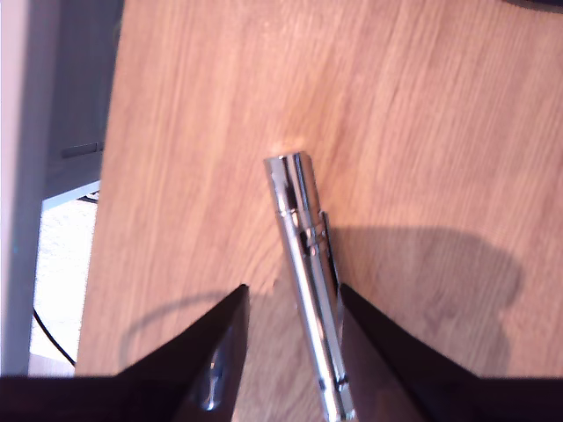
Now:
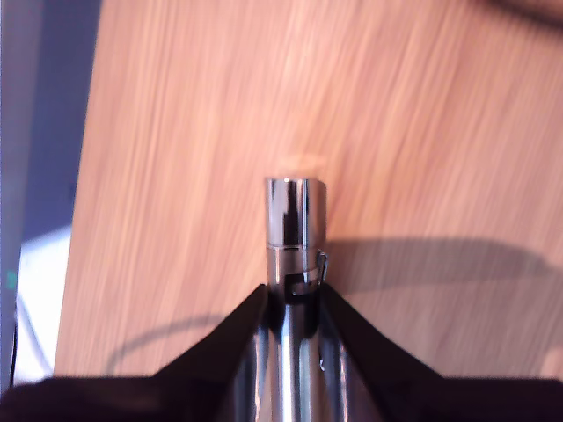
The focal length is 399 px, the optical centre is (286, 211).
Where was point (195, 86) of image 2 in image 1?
[215, 42]
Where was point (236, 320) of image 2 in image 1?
on the gripper
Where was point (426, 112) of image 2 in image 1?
[415, 65]
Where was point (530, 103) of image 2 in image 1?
[499, 57]
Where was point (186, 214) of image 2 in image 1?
[207, 157]
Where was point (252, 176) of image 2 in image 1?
[266, 122]
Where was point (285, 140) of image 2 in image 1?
[295, 90]
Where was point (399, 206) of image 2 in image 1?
[392, 146]
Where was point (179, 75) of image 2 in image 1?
[200, 31]
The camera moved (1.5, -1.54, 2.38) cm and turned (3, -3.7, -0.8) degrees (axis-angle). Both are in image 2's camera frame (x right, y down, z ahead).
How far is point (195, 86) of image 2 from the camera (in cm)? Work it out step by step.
In image 1: (215, 42)
Lens distortion: small
Without the rotation = (215, 42) rotated by (-3, 3.7, 0.8) degrees = (245, 67)
Shift in x = 245 − 195 = 50 px
Pixels from centre = 245 − 286 = -41 px
Depth = (focal length × move right − pixels from centre × move ahead) / shift = (399 × 1.5 − (-41) × 2.38) / 50 = (598.5 − (-97.58)) / 50 = 696.08 / 50 = 13.9 cm
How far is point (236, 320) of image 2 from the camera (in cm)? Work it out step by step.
In image 1: it moves with the camera, so can't triangulate
Depth by eye ≈ 10.3 cm
